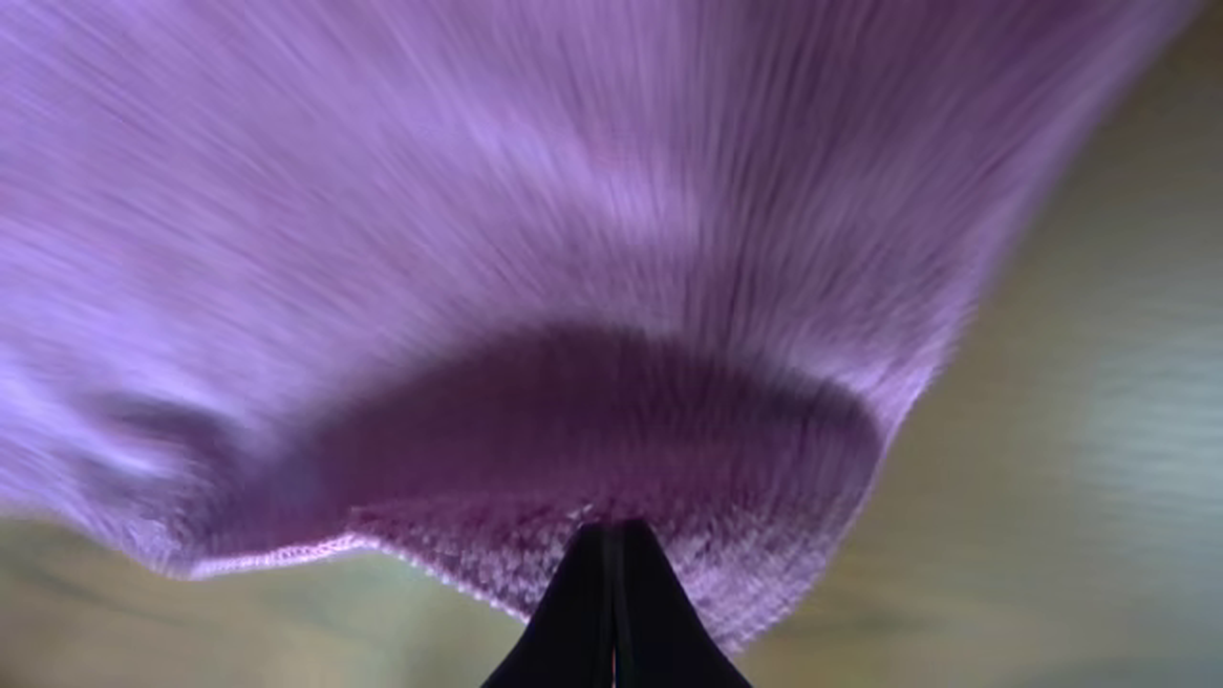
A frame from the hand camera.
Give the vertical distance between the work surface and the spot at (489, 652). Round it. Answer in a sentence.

It's 0.00 meters up.

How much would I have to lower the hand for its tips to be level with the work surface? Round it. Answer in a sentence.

The drop is 0.05 meters.

